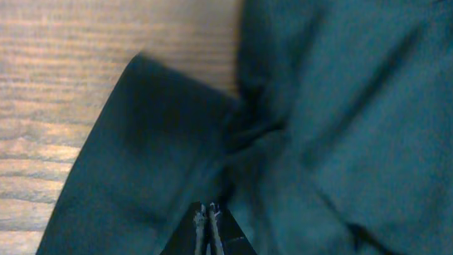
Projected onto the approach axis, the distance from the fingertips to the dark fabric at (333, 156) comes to 71 mm.
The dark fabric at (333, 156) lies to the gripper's right.
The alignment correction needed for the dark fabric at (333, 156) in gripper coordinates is 79 mm to the right and 23 mm down.
